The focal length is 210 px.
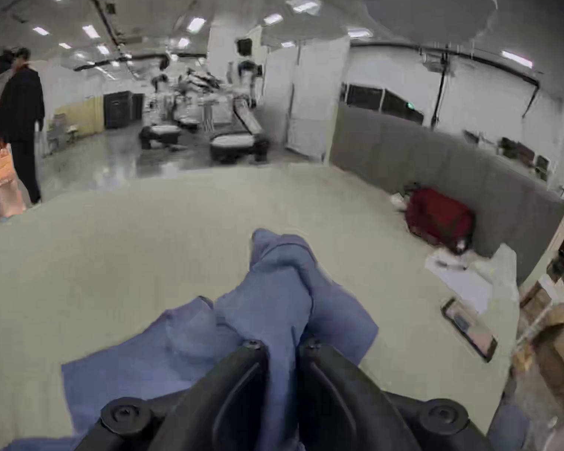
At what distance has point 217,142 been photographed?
2168mm

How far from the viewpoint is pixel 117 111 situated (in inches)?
195.89

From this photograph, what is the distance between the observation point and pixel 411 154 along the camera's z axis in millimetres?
718

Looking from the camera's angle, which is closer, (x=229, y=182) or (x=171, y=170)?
(x=229, y=182)

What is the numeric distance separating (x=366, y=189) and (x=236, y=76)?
196.2 cm

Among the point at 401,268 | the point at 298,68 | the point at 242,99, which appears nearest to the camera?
the point at 401,268

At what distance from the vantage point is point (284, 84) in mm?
2931

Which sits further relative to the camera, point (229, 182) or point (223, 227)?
point (229, 182)

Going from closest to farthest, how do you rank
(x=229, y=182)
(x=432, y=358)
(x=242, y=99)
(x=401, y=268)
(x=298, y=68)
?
(x=432, y=358), (x=401, y=268), (x=229, y=182), (x=242, y=99), (x=298, y=68)

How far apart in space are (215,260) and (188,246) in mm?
73

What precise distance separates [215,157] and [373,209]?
2.03 metres

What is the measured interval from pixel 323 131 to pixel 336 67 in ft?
2.82

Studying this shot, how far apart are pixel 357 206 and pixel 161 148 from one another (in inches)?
131.80

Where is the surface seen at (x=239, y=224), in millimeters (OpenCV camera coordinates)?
(-102, -2, 505)

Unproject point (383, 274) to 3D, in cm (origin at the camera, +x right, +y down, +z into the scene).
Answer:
(21.6, 10.1, 40.7)

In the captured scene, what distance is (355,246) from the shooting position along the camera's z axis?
1.585ft

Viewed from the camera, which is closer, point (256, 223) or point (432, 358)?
point (432, 358)

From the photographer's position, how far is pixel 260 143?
2.33 metres

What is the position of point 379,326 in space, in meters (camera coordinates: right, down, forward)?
(0.160, 0.164, 0.295)

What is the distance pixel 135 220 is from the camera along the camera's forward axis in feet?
1.54

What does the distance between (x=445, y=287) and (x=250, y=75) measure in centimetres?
239.1

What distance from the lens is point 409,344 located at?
26.5 cm

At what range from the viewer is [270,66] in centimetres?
309.5
